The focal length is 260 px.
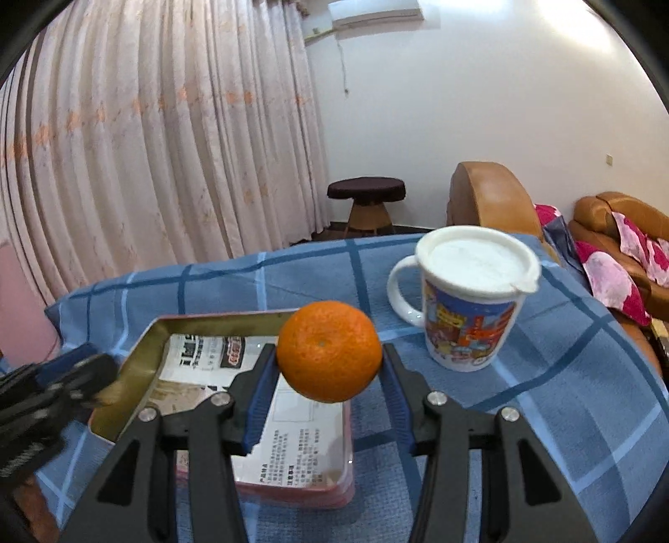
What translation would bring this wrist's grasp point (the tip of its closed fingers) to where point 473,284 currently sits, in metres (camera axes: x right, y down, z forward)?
(0.090, -0.038, 0.010)

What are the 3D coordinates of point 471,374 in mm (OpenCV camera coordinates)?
(124, 75, 185)

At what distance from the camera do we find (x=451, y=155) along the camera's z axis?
72.35 inches

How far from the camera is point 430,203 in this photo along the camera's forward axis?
2175mm

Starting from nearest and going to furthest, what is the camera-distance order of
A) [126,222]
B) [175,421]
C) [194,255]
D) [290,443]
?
[175,421]
[290,443]
[126,222]
[194,255]

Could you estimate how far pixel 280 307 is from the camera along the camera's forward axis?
26.1cm

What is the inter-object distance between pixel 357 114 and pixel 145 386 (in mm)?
2493

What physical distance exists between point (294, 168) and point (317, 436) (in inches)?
82.65

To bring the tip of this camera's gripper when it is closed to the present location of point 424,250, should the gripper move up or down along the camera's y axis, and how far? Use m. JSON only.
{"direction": "up", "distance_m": 0.063}

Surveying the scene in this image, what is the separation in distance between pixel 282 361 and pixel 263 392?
0.72 inches

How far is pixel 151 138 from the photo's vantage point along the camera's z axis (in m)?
0.879

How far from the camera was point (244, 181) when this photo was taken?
1.509 meters

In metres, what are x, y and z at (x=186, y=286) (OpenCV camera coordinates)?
(-0.170, 0.001, 0.278)

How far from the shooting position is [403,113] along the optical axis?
5.911 ft

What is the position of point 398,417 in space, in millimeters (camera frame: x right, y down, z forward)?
(26, 47, 80)

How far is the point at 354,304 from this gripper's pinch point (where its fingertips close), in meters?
0.131

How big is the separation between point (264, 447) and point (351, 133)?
2.503 meters

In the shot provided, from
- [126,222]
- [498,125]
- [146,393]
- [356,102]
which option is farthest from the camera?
[356,102]

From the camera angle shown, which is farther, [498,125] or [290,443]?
[498,125]

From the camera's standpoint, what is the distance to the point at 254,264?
28.6 centimetres

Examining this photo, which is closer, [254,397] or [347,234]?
[254,397]

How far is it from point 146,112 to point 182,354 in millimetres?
1301

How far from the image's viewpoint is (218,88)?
109.1 cm

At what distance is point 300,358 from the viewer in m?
0.098

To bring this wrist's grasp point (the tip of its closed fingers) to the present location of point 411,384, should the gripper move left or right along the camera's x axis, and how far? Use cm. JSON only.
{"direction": "right", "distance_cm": 3.0}

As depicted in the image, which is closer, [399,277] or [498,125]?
[399,277]

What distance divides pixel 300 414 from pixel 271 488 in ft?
0.282
